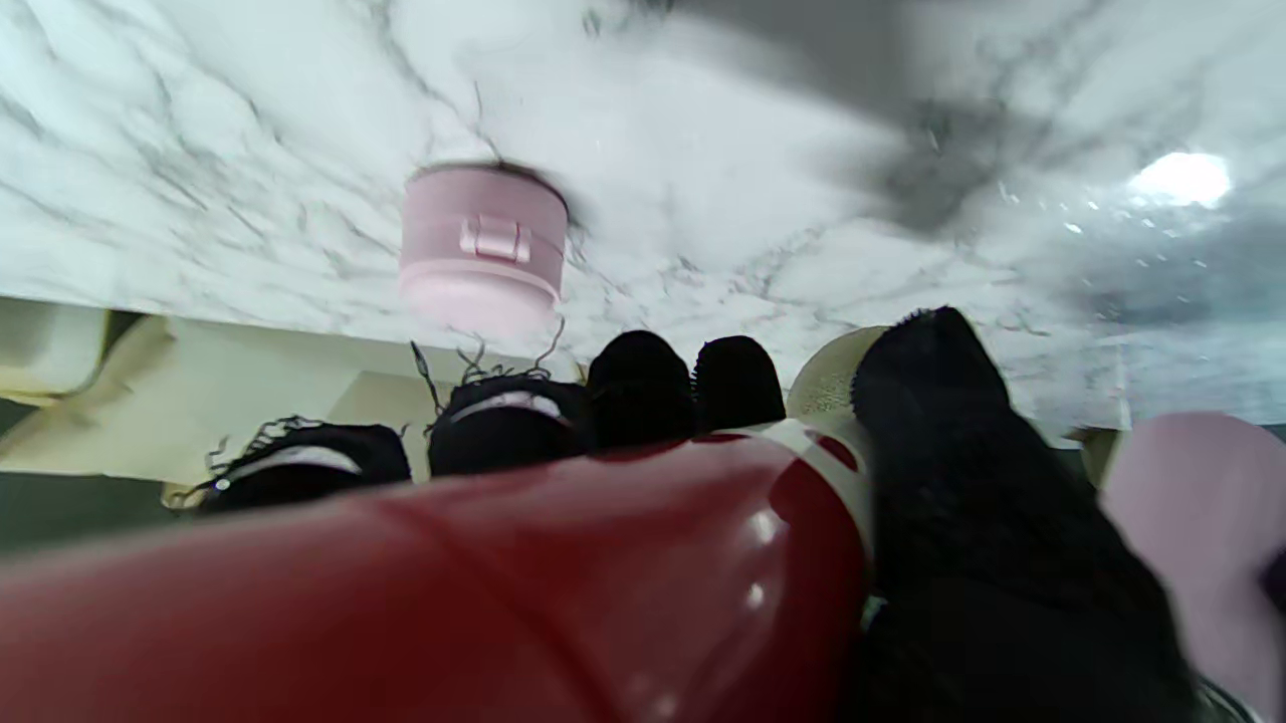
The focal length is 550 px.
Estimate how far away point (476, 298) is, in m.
0.209
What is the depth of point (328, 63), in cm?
15.2
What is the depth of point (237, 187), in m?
0.224
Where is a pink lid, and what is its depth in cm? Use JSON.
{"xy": [484, 217], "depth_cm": 19.6}
